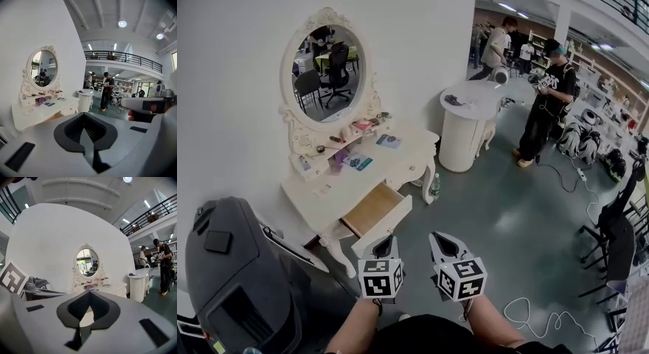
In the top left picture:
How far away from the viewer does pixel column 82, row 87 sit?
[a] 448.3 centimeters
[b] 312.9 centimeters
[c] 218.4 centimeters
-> [c] 218.4 centimeters
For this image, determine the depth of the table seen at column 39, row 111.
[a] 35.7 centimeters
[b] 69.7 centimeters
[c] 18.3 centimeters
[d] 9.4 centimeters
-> [a] 35.7 centimeters
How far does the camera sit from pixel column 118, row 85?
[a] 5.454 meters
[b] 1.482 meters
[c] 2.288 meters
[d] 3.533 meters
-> [d] 3.533 meters
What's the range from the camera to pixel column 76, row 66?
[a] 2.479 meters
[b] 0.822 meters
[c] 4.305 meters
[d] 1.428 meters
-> [d] 1.428 meters
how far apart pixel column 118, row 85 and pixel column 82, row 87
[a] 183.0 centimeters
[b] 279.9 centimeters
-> [b] 279.9 centimeters
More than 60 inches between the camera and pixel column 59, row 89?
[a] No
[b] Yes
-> [a] No
